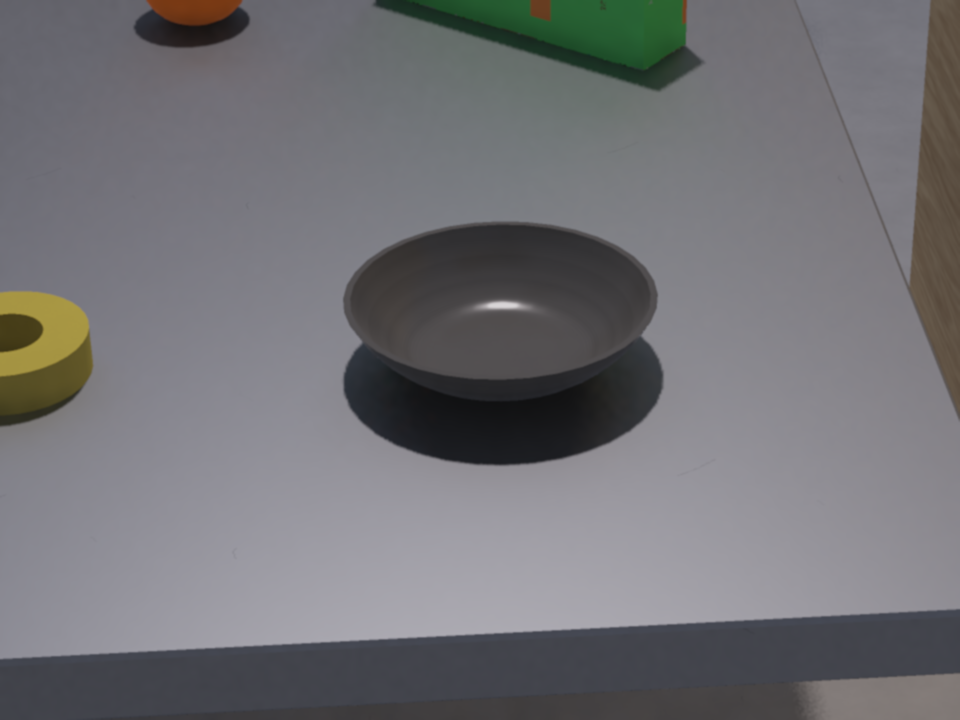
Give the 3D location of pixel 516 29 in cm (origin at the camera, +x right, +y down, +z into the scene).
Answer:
(1.9, -17.6, 140.5)

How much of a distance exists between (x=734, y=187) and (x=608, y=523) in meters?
0.285

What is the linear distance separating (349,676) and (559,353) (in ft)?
0.692

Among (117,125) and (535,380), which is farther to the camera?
(117,125)

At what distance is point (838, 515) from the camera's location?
40.17 inches

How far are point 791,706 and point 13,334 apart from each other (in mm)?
1060

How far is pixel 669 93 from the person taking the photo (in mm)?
1342

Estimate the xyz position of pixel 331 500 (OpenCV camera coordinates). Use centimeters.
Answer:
(-5.8, 5.5, 103.6)

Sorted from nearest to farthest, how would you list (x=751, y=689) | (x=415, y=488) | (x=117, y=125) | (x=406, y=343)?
(x=415, y=488), (x=406, y=343), (x=117, y=125), (x=751, y=689)

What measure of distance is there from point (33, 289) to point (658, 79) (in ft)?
1.172

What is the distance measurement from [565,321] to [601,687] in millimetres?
216

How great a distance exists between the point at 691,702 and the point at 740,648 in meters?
1.107

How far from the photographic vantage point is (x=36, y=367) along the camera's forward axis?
1.090m

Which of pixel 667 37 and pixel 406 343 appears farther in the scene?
pixel 667 37

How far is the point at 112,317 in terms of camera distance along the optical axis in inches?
45.72

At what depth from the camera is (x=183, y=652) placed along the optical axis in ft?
3.139

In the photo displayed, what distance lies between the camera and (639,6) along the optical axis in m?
1.346

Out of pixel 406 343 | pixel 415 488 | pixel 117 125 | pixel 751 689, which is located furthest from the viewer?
pixel 751 689

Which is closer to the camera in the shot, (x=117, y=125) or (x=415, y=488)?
(x=415, y=488)

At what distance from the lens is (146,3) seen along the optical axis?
1.452 m

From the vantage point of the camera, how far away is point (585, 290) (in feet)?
3.758

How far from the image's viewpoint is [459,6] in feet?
4.670

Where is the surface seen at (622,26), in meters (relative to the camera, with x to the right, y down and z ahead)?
(0.073, -0.172, 1.359)
